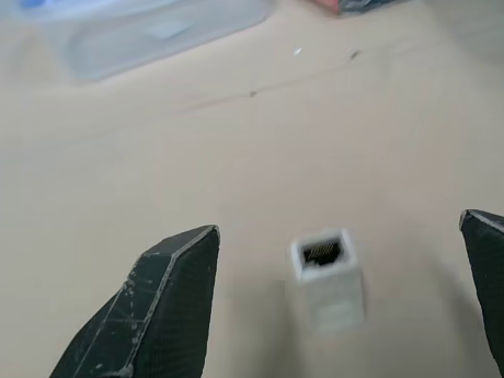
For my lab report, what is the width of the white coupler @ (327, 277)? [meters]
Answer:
Probably around 0.018 meters.
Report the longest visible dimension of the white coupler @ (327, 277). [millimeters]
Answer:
Approximately 30 millimeters.
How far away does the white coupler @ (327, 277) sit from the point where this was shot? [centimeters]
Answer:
12.1 centimeters from the camera.
